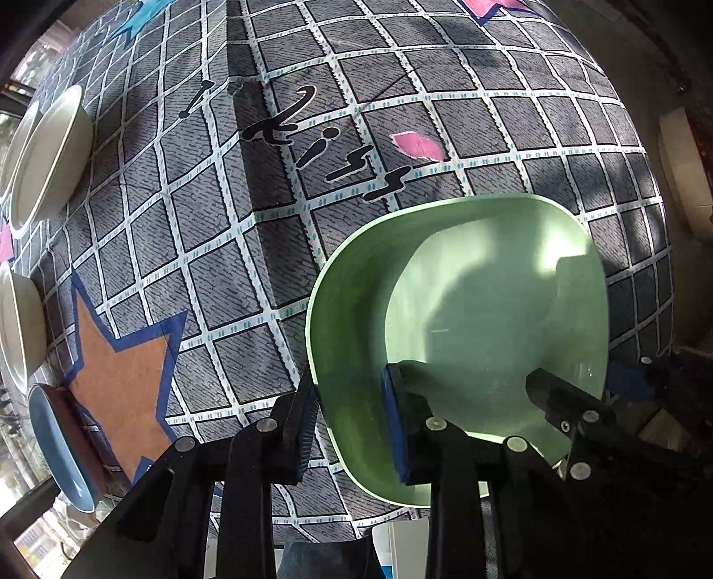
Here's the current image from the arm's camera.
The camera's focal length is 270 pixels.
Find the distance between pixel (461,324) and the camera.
121 mm from the camera.
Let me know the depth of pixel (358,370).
Its depth is about 127 mm.
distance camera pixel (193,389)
Roughly 128 mm from the viewpoint.
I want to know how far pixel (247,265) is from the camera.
Approximately 119 mm.
